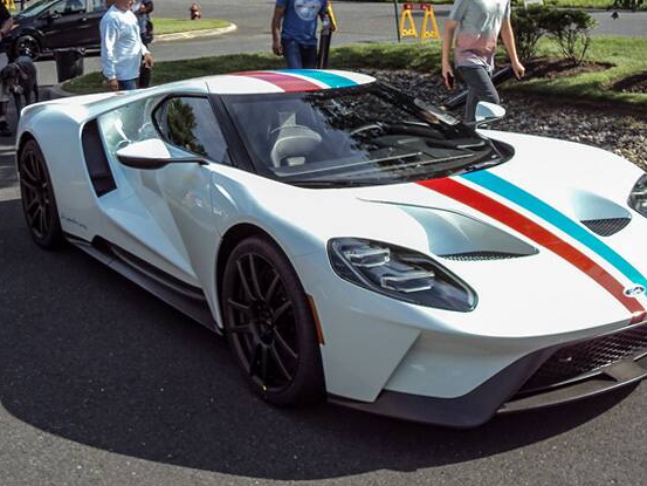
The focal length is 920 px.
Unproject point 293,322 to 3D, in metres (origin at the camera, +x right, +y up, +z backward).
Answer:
(-0.13, -0.33, -3.79)

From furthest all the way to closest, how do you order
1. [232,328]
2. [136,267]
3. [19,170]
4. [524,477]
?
1. [19,170]
2. [136,267]
3. [232,328]
4. [524,477]

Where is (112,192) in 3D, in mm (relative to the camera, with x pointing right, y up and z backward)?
(-1212, 289, -5289)

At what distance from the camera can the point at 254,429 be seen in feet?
12.5

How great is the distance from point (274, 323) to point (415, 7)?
2904 centimetres

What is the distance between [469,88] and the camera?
26.2ft

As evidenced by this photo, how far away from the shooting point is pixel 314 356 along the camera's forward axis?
364 centimetres

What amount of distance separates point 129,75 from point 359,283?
6476 millimetres

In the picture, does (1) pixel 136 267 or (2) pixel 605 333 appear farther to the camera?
(1) pixel 136 267

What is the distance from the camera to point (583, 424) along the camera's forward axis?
3721 mm

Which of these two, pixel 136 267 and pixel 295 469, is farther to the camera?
pixel 136 267

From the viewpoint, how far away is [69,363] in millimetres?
4548

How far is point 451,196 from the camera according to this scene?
3944mm

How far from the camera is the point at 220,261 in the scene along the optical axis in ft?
13.8

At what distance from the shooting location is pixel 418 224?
3692 mm

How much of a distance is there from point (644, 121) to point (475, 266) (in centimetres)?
660

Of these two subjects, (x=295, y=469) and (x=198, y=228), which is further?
(x=198, y=228)

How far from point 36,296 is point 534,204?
309cm

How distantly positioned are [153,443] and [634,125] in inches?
270

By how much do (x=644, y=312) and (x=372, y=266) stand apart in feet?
3.39

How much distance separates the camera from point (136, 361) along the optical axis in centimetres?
455

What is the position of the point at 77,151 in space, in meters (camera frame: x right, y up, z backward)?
(-1.52, 0.56, -5.68)

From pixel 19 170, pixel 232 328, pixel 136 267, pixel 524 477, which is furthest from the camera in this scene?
pixel 19 170
